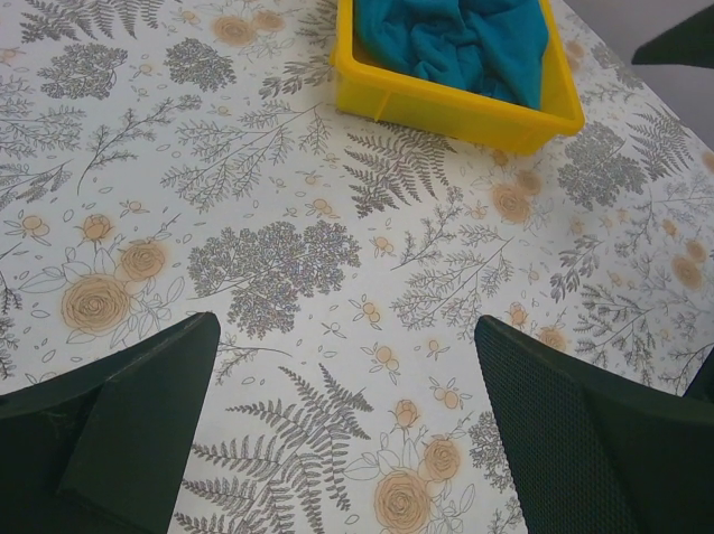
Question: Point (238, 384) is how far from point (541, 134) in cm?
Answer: 36

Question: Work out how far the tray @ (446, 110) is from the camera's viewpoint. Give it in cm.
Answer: 40

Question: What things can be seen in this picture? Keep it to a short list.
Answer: Yellow bin, teal cloth, plant-patterned table covering, dark gripper jaws

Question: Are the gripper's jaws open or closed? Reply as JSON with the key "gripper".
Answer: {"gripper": "open"}

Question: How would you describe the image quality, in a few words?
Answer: Evenly lit, slightly soft and grainy

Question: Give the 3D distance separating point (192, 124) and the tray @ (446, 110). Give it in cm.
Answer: 22

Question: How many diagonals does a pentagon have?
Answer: A pentagon has five diagonals.

